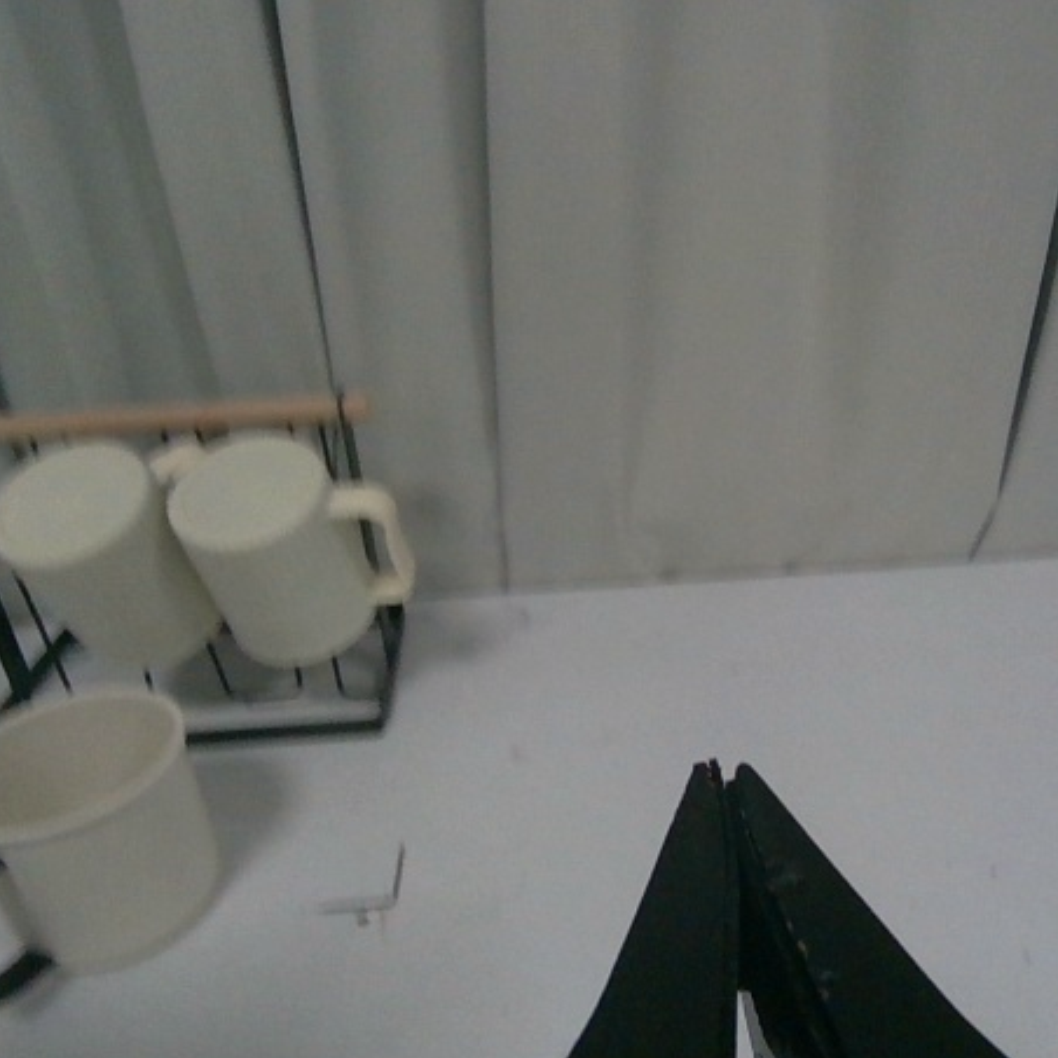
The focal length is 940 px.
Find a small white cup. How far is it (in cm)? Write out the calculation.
Pixel: (127, 892)
Edges: (14, 718), (87, 972)
Size in pixels = √((87 − 14)² + (972 − 718)²) = 264 px
Real size ≈ 11.3 cm
Depth = focal length × real size / size in pixels = 940 × 11.3 / 264 = 40.2 cm
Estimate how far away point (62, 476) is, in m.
0.44
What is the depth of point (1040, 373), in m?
0.59
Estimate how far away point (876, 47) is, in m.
0.48
